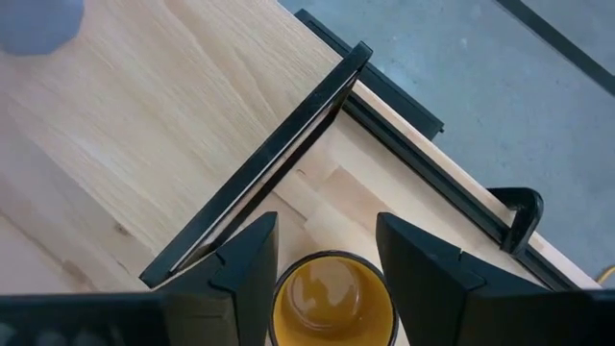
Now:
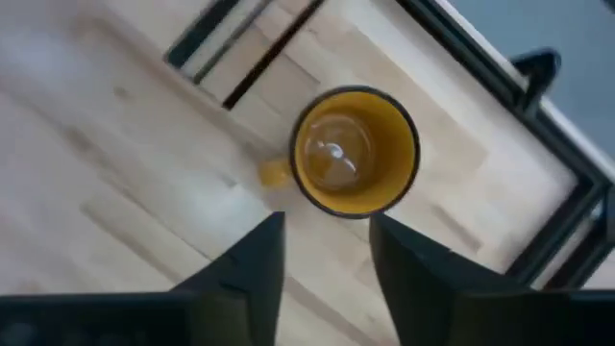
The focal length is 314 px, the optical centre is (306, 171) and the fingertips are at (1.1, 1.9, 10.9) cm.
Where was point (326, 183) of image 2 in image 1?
[312, 324]
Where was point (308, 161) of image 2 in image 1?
[297, 295]
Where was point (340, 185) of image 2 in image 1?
[330, 326]
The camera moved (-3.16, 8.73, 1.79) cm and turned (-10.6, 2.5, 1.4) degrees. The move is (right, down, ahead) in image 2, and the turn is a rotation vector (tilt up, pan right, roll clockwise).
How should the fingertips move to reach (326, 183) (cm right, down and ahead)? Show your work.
Same point in image 1: (312, 324)
Lens distortion: small
Without the rotation = (312, 324) rotated by (10.6, -2.5, -1.4) degrees = (301, 257)
Disparity in y = 257 - 183 = 74 px
Pixels from centre = 257 - 171 = 86 px
Depth = (focal length * move down - pixels from centre * move ahead) / disparity = (314 * 8.73 - 86 * 1.79) / 74 = (2741.22 - 153.94) / 74 = 2587.28 / 74 = 35.0 cm
Right of the camera = (x - centre x) * depth / focal length = (326 - 306) * 35.0 / 314 = 2.2 cm
Down from the camera = (y - centre y) * depth / focal length = (183 - 171) * 35.0 / 314 = 1.3 cm
From the fingertips = (right, down, depth) - fingertips = (2.2, 1.3, 35.0) - (1.1, 1.9, 10.9) = (1.1, -0.6, 24.1) cm
If I closed now, would that point be between the fingertips? no
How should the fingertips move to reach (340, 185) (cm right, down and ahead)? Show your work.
Same point in image 1: (330, 326)
Lens distortion: small
Without the rotation = (330, 326) rotated by (10.6, -2.5, -1.4) degrees = (318, 258)
Disparity in y = 258 - 185 = 73 px
Pixels from centre = 258 - 171 = 87 px
Depth = (focal length * move down - pixels from centre * move ahead) / disparity = (314 * 8.73 - 87 * 1.79) / 73 = (2741.22 - 155.73) / 73 = 2585.49 / 73 = 35.4 cm
Right of the camera = (x - centre x) * depth / focal length = (340 - 306) * 35.4 / 314 = 3.8 cm
Down from the camera = (y - centre y) * depth / focal length = (185 - 171) * 35.4 / 314 = 1.6 cm
From the fingertips = (right, down, depth) - fingertips = (3.8, 1.6, 35.4) - (1.1, 1.9, 10.9) = (2.7, -0.3, 24.5) cm
If I closed now, would that point be between the fingertips? no
